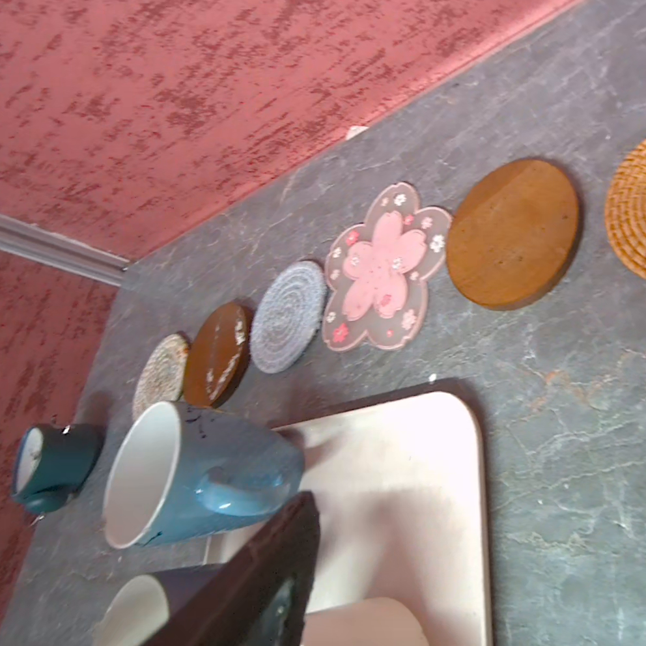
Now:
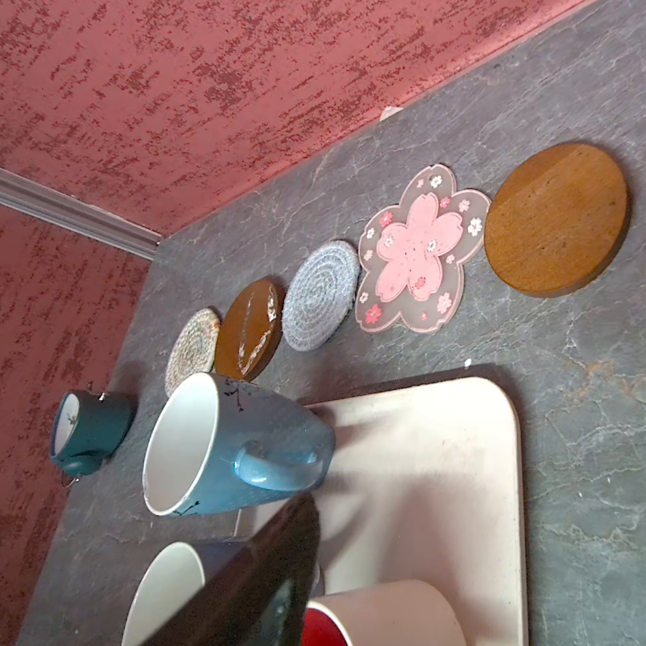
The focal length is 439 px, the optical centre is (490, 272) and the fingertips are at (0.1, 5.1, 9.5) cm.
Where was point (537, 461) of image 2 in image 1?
[499, 471]
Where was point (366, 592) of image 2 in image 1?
[334, 612]
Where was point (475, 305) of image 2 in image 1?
[438, 321]
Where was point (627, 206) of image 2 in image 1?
[579, 219]
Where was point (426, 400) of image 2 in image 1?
[393, 416]
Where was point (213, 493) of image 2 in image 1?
[176, 522]
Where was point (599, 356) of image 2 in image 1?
[556, 366]
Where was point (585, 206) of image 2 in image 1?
[539, 220]
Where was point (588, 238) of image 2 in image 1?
[542, 251]
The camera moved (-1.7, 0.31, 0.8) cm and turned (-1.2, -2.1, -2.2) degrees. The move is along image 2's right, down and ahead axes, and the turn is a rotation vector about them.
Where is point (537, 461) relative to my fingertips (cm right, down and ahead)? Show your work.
Match in image 1: (499, 471)
Lens distortion: small
With the camera's turn undone = (499, 471) rotated by (1.2, 2.1, 2.2) degrees = (508, 461)
Shift in x = 508 − 537 = -29 px
Pixels from centre = 508 − 490 = 18 px
Depth = (focal length × move right − pixels from centre × move ahead) ÷ shift = (439 × (-1.7) − 18 × 0.8) ÷ (-29) = (-746.3 − 14.4) ÷ (-29) = -760.7 ÷ (-29) = 26.2 cm
Right of the camera ≈ 2.8 cm
Down from the camera ≈ 10.5 cm
From the fingertips = (right, down, depth) − fingertips = (2.8, 10.5, 26.2) − (0.1, 5.1, 9.5) = (2.7, 5.4, 16.7) cm
Would the fingertips close on that exact spot? no
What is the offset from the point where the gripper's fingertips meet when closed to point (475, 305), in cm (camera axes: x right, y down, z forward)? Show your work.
Match in image 1: (438, 321)
Lens distortion: small
With the camera's turn undone = (438, 321) rotated by (1.2, 2.1, 2.2) degrees = (453, 310)
Shift in x = 453 − 475 = -22 px
Pixels from centre = 453 − 490 = -37 px
Depth = (focal length × move right − pixels from centre × move ahead) ÷ shift = (439 × (-1.7) − (-37) × 0.8) ÷ (-22) = (-746.3 − (-29.6)) ÷ (-22) = -716.7 ÷ (-22) = 32.6 cm
Right of the camera = (x − centre x) × depth ÷ focal length = (475 − 490) × 32.6 ÷ 439 = -1.1 cm
Down from the camera = (y − centre y) × depth ÷ focal length = (305 − 272) × 32.6 ÷ 439 = 2.5 cm
From the fingertips = (right, down, depth) − fingertips = (-1.1, 2.5, 32.6) − (0.1, 5.1, 9.5) = (-1.2, -2.6, 23.1) cm
Would the fingertips close on that exact spot? no
